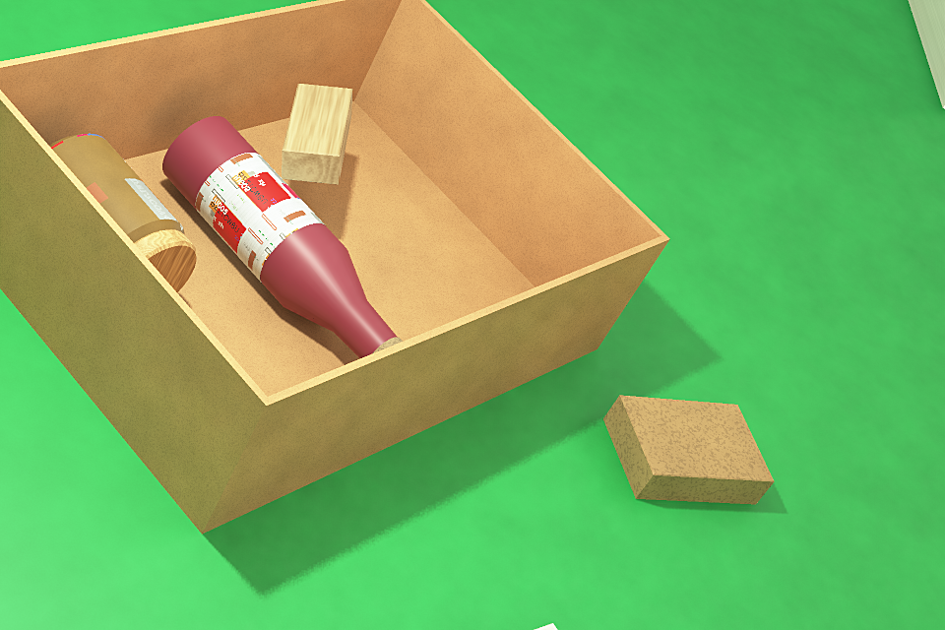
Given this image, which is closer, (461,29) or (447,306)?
(447,306)

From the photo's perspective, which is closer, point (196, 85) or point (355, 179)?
point (196, 85)

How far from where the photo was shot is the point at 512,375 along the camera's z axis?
1246 mm

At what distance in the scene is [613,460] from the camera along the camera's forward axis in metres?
1.259

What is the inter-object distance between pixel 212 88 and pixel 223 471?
36.2cm

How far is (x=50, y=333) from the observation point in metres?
1.106

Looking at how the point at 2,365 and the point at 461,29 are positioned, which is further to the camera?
the point at 461,29

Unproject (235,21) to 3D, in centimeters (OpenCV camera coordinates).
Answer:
(-16.8, -20.8, 123.6)

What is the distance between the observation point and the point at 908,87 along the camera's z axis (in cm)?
188.4

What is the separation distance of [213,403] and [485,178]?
0.415m

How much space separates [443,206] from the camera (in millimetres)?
1385

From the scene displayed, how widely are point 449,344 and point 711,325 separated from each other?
1.238 feet

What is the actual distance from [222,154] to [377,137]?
8.52 inches

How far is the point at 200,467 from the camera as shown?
104.0cm

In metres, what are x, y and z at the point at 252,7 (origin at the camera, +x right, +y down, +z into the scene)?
(-0.186, -0.260, 1.476)

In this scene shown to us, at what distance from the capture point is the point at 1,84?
1107mm

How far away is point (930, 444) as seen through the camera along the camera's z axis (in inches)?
56.50
